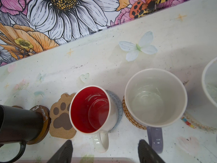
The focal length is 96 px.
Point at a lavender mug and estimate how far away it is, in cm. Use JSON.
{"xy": [155, 97], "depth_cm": 21.7}
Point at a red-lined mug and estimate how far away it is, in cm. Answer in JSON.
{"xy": [90, 109], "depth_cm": 25.3}
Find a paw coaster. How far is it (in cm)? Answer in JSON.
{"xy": [61, 118], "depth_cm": 28.0}
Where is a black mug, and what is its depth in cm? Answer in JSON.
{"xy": [9, 125], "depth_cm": 20.8}
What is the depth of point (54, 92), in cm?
32.7
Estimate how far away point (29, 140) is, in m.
0.268
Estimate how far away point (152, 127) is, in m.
0.142
